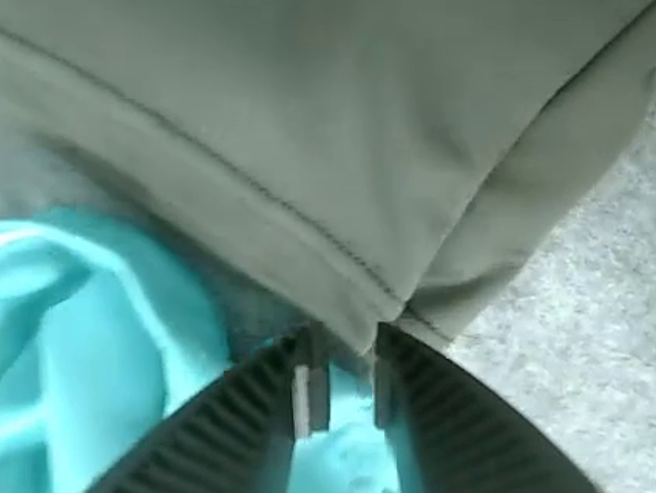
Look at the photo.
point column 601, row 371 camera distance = 21.7 centimeters
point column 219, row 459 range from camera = 9.8 centimeters
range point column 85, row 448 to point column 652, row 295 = 16.1 centimeters
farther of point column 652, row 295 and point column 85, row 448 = point column 652, row 295
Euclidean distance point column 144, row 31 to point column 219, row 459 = 12.1 centimeters
